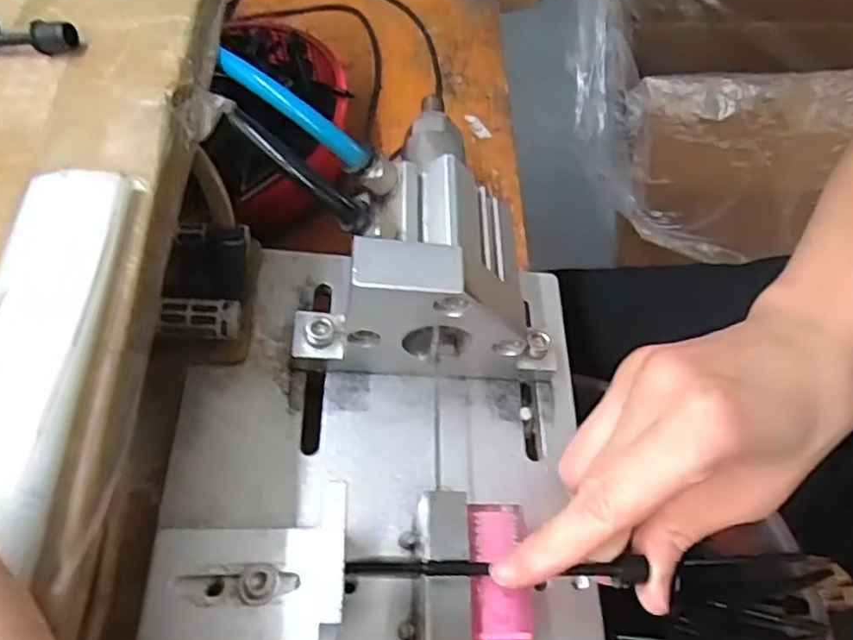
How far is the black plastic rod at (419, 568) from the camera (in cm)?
21.6
